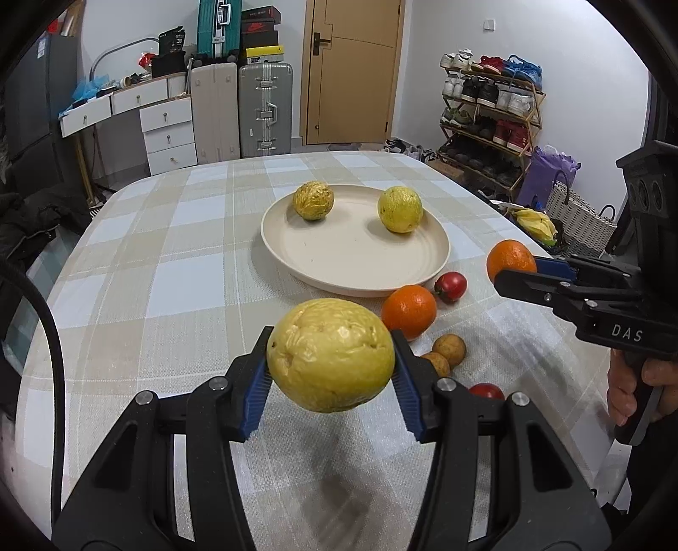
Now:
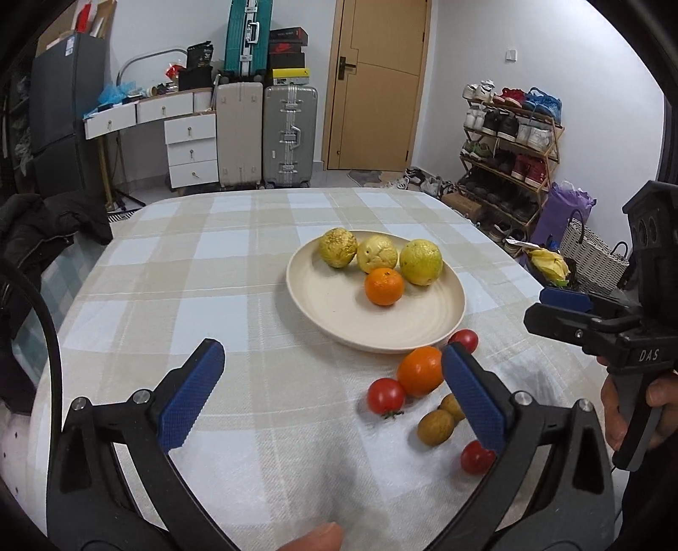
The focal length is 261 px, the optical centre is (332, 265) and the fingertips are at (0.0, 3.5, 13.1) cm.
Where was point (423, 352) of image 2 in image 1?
[407, 290]
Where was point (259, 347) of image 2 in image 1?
[235, 301]
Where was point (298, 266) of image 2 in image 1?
[274, 220]
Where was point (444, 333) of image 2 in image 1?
[429, 275]
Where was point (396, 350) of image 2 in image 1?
[379, 291]
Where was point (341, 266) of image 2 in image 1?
[318, 218]
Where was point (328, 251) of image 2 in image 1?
[302, 203]
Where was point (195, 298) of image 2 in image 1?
[172, 262]
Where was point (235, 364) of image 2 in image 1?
[212, 320]
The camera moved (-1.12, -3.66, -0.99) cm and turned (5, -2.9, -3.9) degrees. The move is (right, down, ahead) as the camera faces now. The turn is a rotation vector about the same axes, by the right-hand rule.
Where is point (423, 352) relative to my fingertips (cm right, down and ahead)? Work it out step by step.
Match in image 1: (407, 290)
Lens distortion: too large to triangulate
Estimated depth ≈ 22.7 cm
Right of the camera ≈ 8.7 cm
Down from the camera ≈ 8.3 cm
From the fingertips = (right, down, depth) − fingertips = (8.7, 8.3, 22.7) − (0.0, 3.5, 13.1) = (8.7, 4.8, 9.6) cm
Would the fingertips close on that exact spot? no
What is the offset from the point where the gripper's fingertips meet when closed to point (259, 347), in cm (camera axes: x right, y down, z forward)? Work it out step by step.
Match in image 1: (235, 301)
Lens distortion: too large to triangulate
Estimated depth ≈ 26.9 cm
Right of the camera ≈ -8.1 cm
Down from the camera ≈ 9.0 cm
From the fingertips = (right, down, depth) − fingertips = (-8.1, 9.0, 26.9) − (0.0, 3.5, 13.1) = (-8.1, 5.5, 13.8) cm
Would the fingertips close on that exact spot? no
